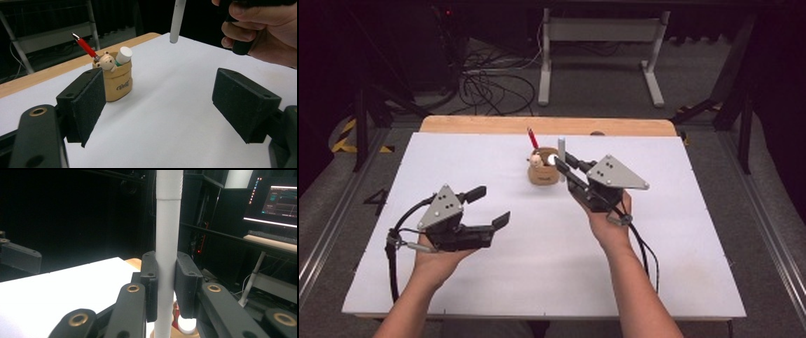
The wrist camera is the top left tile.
Question: Tell me the distance from the viewpoint to point 166,49.
[A] 527 mm
[B] 342 mm
Answer: [A] 527 mm

Question: Let me know the depth of the red pen at 84,45.
[A] 130 mm
[B] 281 mm
[C] 60 mm
[D] 606 mm
Answer: [B] 281 mm

Question: Is the white-capped marker at 124,55 in front of point 90,111, as seen from the camera?
[A] No
[B] Yes
Answer: [A] No

Question: Relative to the camera, is point 28,62 farther off than point 183,83?
[A] Yes
[B] No
Answer: [A] Yes

Question: Is it more than 210 mm from the camera to point 49,69?
[A] Yes
[B] No
Answer: [A] Yes

Question: Can you tell me whether point 179,159 or point 115,89 is closer to the camera?
[A] point 179,159
[B] point 115,89
Answer: [A] point 179,159

Question: How far does point 115,89 sit from the red pen at 84,45?
[A] 267 mm
[B] 62 mm
[C] 164 mm
[D] 101 mm
Answer: [D] 101 mm

Question: Can you estimate how far the white-capped marker at 124,55 is from point 28,62?
[A] 7451 mm
[B] 3436 mm
[C] 1585 mm
Answer: [C] 1585 mm

